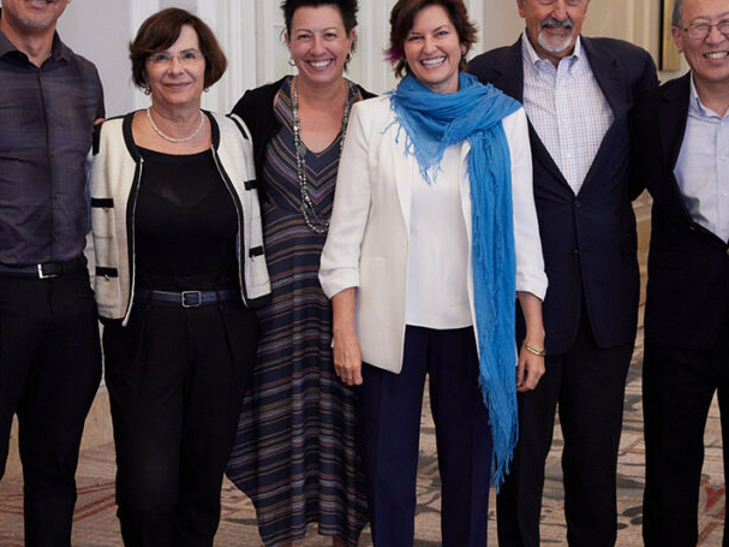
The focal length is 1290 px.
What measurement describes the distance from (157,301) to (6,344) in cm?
37

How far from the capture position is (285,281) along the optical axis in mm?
3159

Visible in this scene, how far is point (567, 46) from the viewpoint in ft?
10.4

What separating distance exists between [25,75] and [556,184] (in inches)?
49.9

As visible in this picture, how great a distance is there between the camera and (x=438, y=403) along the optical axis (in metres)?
3.08

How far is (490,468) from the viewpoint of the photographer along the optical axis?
3067 millimetres

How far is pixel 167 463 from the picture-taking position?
3.06m

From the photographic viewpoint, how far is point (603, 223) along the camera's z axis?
314 centimetres

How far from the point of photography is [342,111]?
3.22 meters

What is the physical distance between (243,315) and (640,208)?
8.62m

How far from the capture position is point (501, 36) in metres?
8.36

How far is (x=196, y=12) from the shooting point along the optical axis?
5.55m

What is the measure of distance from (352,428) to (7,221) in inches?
38.8

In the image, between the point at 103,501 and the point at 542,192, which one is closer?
the point at 542,192

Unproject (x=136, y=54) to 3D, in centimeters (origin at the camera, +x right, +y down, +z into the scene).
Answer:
(-52, -50, 300)

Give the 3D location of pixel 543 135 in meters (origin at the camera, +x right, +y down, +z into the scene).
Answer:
(0.44, -0.34, 3.19)

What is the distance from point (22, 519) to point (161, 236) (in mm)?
1850

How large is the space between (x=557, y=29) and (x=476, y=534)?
48.5 inches

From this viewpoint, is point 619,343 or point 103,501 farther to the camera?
point 103,501

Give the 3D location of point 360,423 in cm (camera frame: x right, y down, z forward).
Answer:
(-1, 37, 320)
